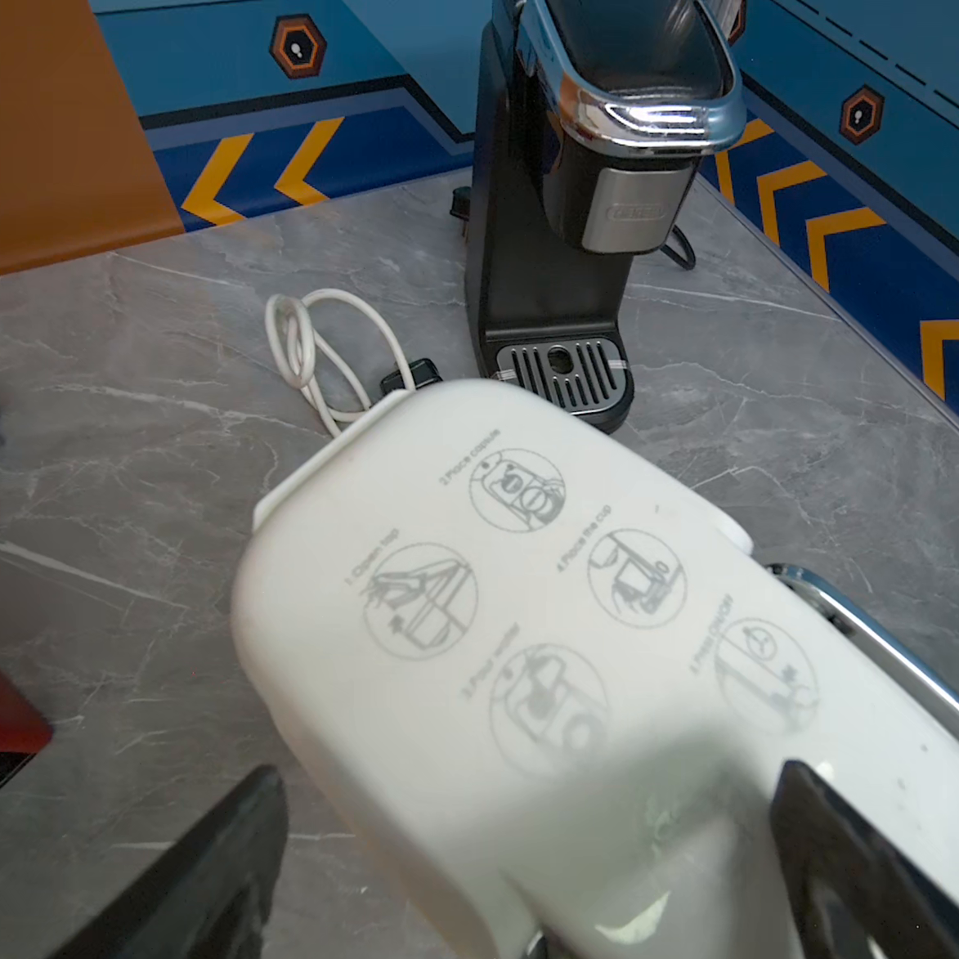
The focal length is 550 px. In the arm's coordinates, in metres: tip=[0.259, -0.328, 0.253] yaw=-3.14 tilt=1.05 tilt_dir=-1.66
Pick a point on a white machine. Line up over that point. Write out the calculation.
White machine: pixel (542, 676)
Spot straight below the gripper: (532, 793)
Offset right in the picture ~ 0.002 m
Offset up in the picture ~ 0.019 m
Picture right, in the arm's axes = (cos(yaw), sin(yaw)) = (cos(-3.14), sin(-3.14)) = (-1.000, -0.002)
Picture up, in the arm's axes = (-sin(yaw), cos(yaw)) = (0.002, -1.000)
Move = offset right * picture right + offset up * picture up = 0.002 * (-1.000, -0.002) + 0.019 * (0.002, -1.000) = (-0.002, -0.019) m
Target = tip + move = (0.259, -0.328) + (-0.002, -0.019) = (0.257, -0.347) m
Length of the move = sqrt((-0.002)**2 + (-0.019)**2) = 0.019 m
Lined up already (within 0.02 m)? 0.019 < 0.02, so yes
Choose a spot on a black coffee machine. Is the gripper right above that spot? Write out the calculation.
Black coffee machine: pixel (607, 83)
Spot straight below the gripper: (532, 793)
Offset right in the picture ~ 0.033 m
Offset up in the picture ~ 0.259 m
Picture right, in the arm's axes = (cos(yaw), sin(yaw)) = (cos(-3.14), sin(-3.14)) = (-1.000, -0.002)
Picture up, in the arm's axes = (-sin(yaw), cos(yaw)) = (0.002, -1.000)
Move = offset right * picture right + offset up * picture up = 0.033 * (-1.000, -0.002) + 0.259 * (0.002, -1.000) = (-0.032, -0.259) m
Target = tip + move = (0.259, -0.328) + (-0.032, -0.259) = (0.227, -0.587) m
Length of the move = sqrt((-0.032)**2 + (-0.259)**2) = 0.261 m
Lined up (within 0.02 m)? 0.261 >= 0.02, so no
